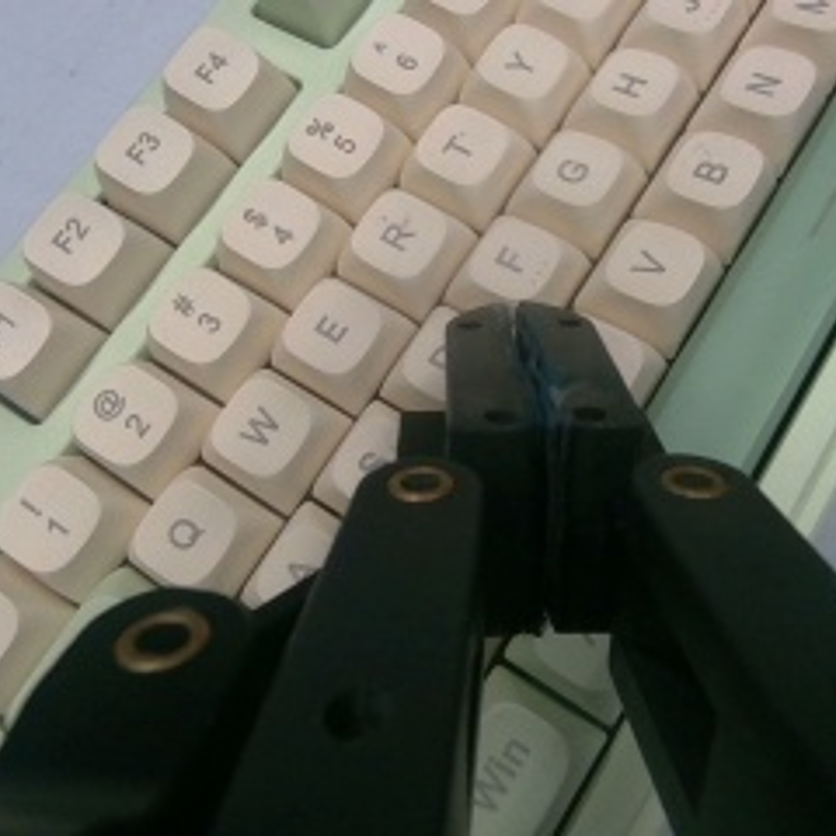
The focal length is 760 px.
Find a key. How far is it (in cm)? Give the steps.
Pixel: (398, 238)
Edge pixels: (375, 295), (432, 208)
Size in pixels = √((432 − 375)² + (295 − 208)²) = 104 px
True size ≈ 2.2 cm
Depth = focal length × true size ÷ size in pixels = 760 × 2.2 ÷ 104 = 16.1 cm
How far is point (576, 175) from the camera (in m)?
0.152
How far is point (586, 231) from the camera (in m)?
0.151
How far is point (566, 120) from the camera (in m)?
0.163
